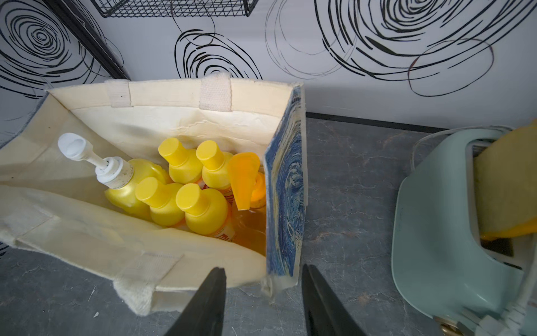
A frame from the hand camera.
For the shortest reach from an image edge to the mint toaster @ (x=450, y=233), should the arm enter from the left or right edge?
right
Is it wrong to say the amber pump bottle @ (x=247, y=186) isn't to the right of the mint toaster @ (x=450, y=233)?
no
